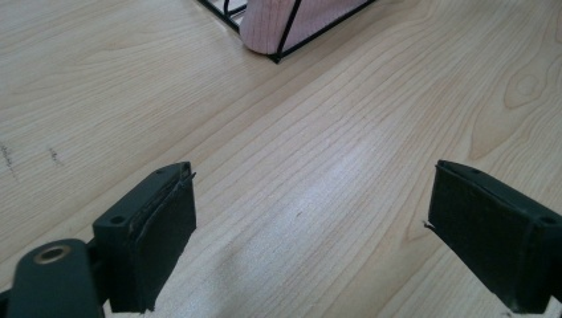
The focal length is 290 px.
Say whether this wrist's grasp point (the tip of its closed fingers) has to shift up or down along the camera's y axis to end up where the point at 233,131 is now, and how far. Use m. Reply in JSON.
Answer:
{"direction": "up", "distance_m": 0.024}

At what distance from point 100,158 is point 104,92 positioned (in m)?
0.052

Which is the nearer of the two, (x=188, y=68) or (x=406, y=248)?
(x=406, y=248)

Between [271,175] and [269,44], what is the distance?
0.318 feet

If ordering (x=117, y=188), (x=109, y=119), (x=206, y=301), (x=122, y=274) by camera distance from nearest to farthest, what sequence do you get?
(x=122, y=274) → (x=206, y=301) → (x=117, y=188) → (x=109, y=119)

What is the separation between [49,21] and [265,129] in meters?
0.196

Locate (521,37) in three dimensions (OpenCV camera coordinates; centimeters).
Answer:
(19.5, -9.9, 23.2)

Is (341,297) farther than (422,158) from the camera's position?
No

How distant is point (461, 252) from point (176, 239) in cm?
8.4

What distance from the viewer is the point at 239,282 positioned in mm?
138

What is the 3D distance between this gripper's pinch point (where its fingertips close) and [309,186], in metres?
0.051

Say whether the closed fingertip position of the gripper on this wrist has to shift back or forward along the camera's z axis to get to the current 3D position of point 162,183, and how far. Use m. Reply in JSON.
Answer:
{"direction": "back", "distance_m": 0.034}

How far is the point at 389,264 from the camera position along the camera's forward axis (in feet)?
0.473

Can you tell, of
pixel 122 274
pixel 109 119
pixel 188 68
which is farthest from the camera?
pixel 188 68

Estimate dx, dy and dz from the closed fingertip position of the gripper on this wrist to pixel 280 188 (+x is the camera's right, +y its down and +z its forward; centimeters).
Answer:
(-1.0, 0.9, 4.9)

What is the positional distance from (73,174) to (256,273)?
0.118m

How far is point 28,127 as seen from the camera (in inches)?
6.90

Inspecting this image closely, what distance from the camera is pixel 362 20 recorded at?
0.236 m

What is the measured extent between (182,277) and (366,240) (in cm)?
9.4

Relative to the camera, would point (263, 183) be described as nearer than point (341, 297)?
No

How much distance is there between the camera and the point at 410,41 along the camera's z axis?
0.226 metres

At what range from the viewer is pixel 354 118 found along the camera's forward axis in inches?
7.38

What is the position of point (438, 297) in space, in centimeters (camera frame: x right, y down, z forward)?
(7.5, 6.7, 13.7)

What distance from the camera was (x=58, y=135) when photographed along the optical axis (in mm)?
173

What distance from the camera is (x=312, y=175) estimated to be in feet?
0.546

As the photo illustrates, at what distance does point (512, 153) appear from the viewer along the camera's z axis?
0.585 feet

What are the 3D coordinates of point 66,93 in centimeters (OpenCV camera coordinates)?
(-14.2, -4.4, 18.9)
